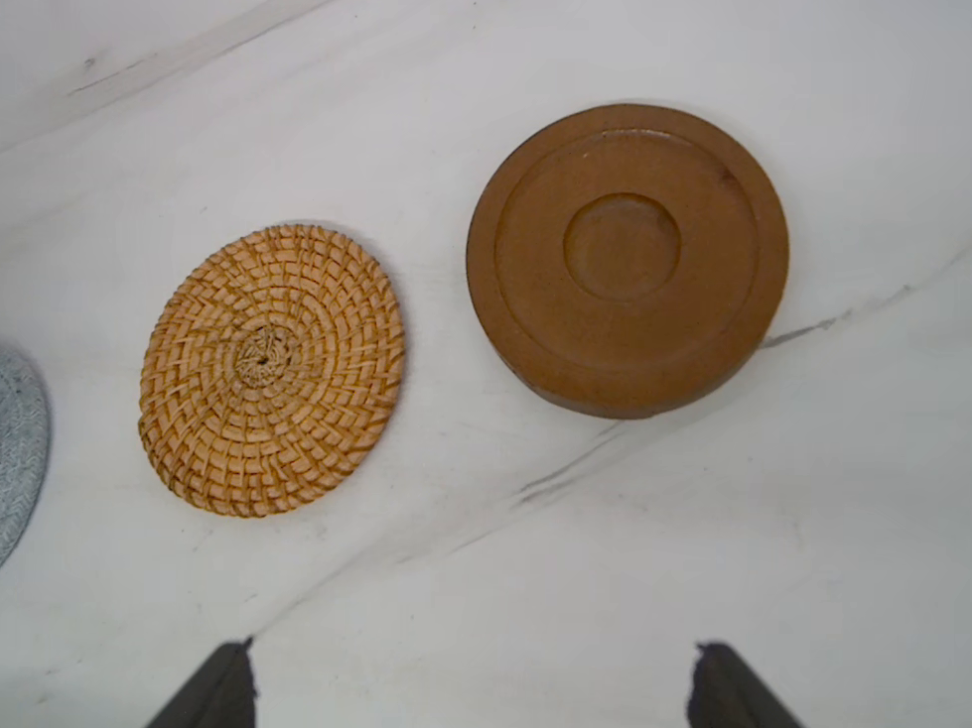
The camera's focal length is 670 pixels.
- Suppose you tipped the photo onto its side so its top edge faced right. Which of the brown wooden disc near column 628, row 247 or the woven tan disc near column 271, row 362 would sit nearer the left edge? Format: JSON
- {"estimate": "the woven tan disc"}
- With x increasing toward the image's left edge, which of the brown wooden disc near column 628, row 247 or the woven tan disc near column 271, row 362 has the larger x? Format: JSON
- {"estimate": "the woven tan disc"}
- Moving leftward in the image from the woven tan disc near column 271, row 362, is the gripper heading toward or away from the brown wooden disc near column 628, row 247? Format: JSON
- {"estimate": "away from"}
